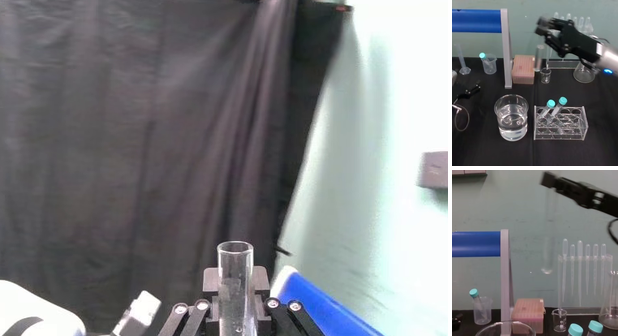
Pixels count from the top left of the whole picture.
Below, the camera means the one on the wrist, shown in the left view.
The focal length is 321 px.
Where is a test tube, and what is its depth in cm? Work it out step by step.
Position in the image: (234, 260)
Endpoints: (218, 292), (253, 291)
Size in the image = sqrt((253 - 218)^2 + (292 - 291)^2) = 35 px
True size ≈ 1.7 cm
Distance from the camera = focal length * true size / size in the image = 321 * 1.7 / 35 = 15.6 cm
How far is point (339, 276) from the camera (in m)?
1.050
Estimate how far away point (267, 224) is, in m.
0.992
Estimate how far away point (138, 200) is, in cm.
126.1
